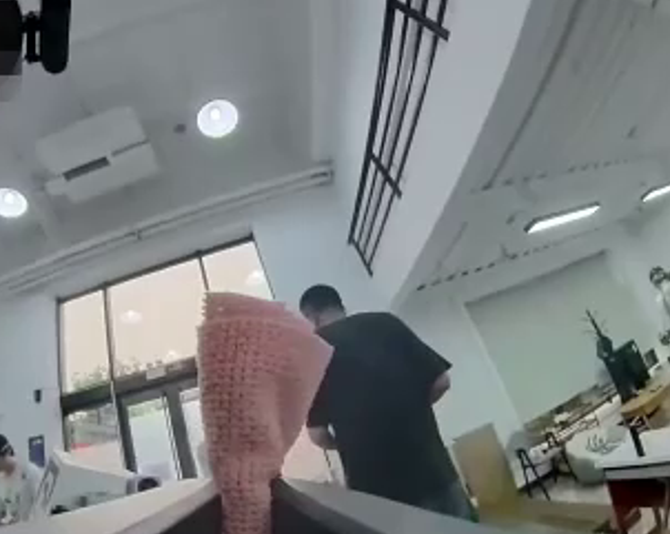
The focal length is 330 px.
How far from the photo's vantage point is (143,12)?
2885 millimetres

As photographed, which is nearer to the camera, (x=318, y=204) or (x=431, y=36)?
(x=431, y=36)

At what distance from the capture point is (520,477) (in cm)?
361.4

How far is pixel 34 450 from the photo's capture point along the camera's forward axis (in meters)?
2.773

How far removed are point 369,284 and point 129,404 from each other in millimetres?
3734

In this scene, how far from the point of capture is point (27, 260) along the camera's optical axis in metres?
3.769

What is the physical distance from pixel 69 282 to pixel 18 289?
865 millimetres

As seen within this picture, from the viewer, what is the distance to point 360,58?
336.0 centimetres

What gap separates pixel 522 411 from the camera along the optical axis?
411.3cm

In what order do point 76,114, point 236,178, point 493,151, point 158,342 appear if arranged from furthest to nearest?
point 236,178, point 158,342, point 76,114, point 493,151

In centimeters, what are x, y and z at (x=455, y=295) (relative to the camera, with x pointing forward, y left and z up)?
(486.0, -173.9, -38.7)

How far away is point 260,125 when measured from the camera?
4.731 meters

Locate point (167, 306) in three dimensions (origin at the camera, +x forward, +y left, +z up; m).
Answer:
(4.496, 2.461, -0.567)

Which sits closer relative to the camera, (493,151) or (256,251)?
(493,151)

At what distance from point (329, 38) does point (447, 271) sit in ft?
10.481

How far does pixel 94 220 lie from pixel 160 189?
1.179 meters

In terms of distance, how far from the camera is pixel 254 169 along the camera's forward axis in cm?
520.2

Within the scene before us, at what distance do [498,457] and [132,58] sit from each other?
649.3 centimetres

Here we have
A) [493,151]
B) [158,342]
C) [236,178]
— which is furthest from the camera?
[236,178]

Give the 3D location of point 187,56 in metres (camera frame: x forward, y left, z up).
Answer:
(3.528, 1.644, 2.645)

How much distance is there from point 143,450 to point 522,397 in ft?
16.845

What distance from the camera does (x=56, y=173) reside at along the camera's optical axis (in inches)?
135.88

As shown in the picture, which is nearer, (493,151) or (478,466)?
(493,151)
